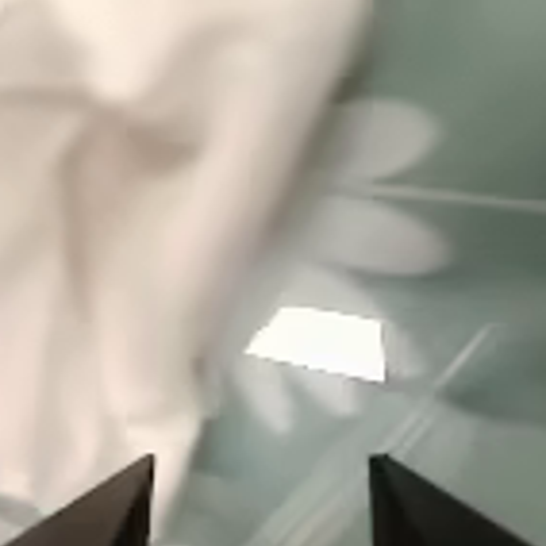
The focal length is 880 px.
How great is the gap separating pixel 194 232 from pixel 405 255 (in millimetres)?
44

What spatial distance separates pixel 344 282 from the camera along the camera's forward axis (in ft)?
0.556

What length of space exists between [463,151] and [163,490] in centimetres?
14.0

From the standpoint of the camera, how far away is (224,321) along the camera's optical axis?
19.3 centimetres

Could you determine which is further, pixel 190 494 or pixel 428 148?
pixel 190 494

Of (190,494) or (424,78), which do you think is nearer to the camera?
(424,78)

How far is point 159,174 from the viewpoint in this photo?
0.177 m

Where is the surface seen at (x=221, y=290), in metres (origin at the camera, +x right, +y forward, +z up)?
(-0.011, 0.186, -0.004)

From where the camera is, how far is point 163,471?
9.22 inches

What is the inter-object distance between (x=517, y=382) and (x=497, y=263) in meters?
0.024

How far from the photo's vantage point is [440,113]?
5.52 inches

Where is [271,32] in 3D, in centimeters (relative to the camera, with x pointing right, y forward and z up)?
(0.0, 14.7, 4.0)

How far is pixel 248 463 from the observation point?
214 mm

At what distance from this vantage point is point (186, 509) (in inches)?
9.41

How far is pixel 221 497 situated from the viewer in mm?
227

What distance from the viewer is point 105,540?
148 millimetres

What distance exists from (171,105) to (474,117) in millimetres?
57

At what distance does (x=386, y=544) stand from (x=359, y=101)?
90mm

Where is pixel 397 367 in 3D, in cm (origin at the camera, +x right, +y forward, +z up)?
(2.4, 17.2, -1.8)
